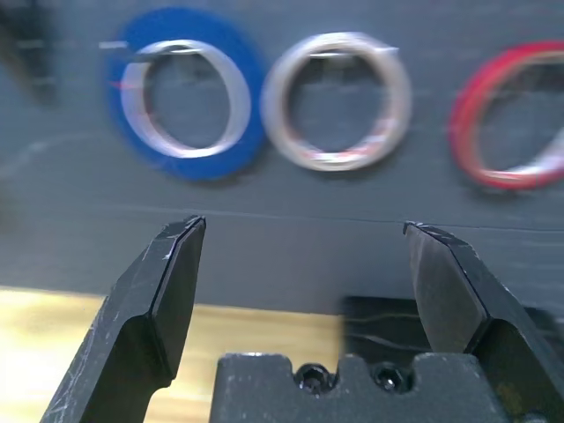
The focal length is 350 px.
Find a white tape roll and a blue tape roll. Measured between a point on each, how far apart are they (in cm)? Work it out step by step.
White tape roll: pixel (389, 129), depth ≈ 23.9 cm
Blue tape roll: pixel (165, 24), depth ≈ 21.9 cm
Difference in the image plane ≈ 16.0 cm
Depth difference = 23.9 - 21.9 = 2.0 cm
Straight-line distance = sqrt(difference in the image plane^2 + depth difference^2) = sqrt(16.0^2 + 2.0^2) = 16.1 cm
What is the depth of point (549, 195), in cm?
26.9
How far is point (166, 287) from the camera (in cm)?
8.5
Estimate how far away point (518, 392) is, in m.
0.072
